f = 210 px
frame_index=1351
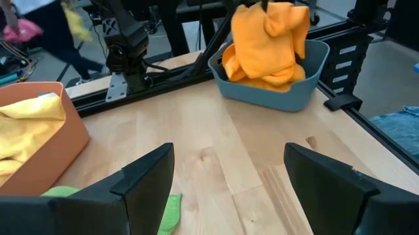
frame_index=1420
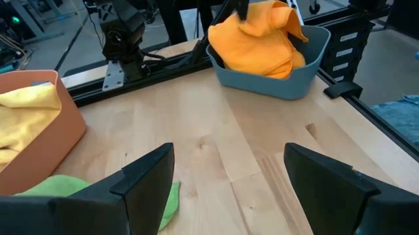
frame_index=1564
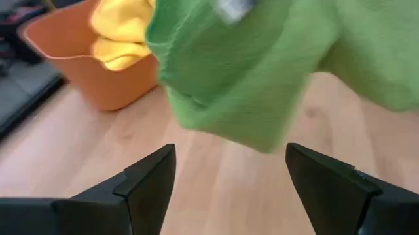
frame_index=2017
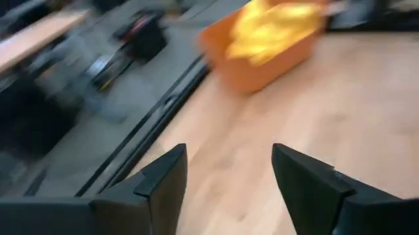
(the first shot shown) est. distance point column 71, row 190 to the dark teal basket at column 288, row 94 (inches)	14.3
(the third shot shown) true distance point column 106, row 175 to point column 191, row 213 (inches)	5.1
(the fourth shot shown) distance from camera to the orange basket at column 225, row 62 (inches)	17.3
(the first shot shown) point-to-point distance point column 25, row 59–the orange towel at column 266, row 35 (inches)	182.8
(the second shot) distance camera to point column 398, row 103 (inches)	21.5
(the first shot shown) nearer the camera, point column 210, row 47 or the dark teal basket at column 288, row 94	dark teal basket at column 288, row 94
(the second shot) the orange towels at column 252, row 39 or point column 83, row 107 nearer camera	orange towels at column 252, row 39
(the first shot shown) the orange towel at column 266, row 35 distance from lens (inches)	13.9
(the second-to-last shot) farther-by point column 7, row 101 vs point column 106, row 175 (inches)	63.3
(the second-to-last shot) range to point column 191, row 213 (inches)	9.5
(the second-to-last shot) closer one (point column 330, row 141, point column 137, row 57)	point column 330, row 141
